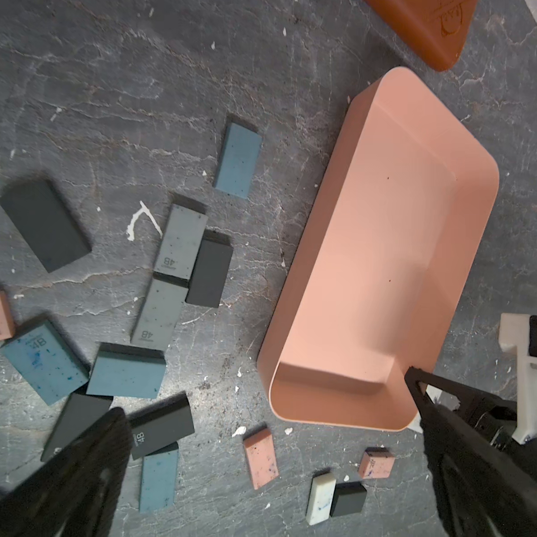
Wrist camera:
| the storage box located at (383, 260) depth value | 0.299m |
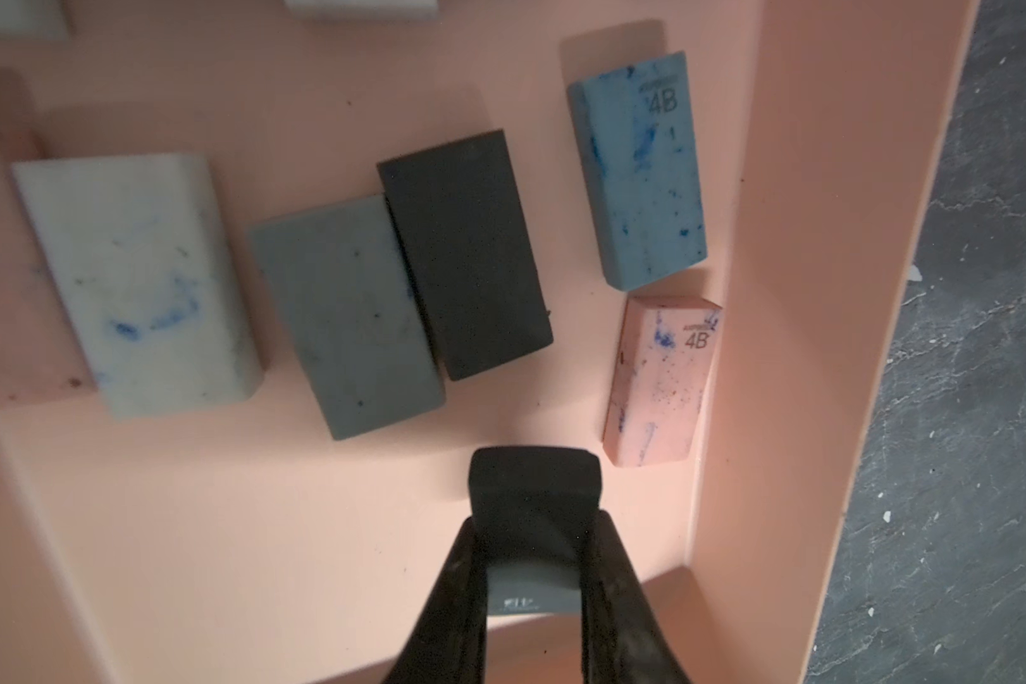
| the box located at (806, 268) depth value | 0.093m |
